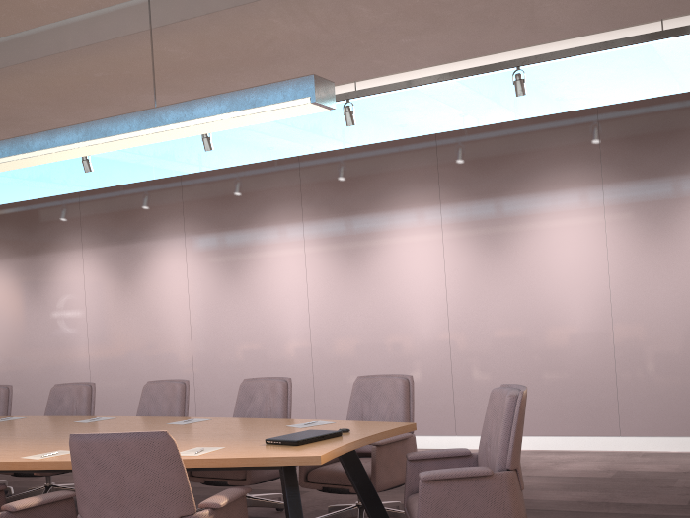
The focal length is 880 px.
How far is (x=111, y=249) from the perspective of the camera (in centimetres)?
1045

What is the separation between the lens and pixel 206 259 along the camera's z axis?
32.0 feet

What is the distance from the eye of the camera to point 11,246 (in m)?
11.3

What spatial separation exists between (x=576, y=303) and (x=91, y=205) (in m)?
5.94

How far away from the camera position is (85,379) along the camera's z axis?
10616 mm

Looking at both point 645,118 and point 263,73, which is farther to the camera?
point 645,118

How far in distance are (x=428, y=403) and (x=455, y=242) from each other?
158 cm

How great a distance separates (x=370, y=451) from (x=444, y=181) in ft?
11.7

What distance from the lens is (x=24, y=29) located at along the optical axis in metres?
5.13

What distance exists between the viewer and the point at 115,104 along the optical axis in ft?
22.7

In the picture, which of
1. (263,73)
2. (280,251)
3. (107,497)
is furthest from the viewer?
(280,251)

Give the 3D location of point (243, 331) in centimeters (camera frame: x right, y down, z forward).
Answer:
(-110, 78, 951)

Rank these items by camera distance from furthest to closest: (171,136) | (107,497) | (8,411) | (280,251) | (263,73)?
(280,251), (8,411), (263,73), (171,136), (107,497)

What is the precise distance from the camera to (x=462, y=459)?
445cm

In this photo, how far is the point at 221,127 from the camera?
4752 mm

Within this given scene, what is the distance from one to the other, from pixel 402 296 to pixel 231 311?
2066 mm

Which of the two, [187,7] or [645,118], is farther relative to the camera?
[645,118]

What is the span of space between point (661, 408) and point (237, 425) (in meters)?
4.03

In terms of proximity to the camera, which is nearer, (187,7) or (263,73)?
(187,7)

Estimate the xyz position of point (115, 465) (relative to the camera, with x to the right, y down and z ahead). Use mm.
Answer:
(-909, 821, 3497)

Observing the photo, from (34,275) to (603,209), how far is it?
23.1 feet

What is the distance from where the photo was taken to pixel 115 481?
351cm

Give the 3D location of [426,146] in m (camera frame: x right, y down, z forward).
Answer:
(0.79, -1.09, 8.50)
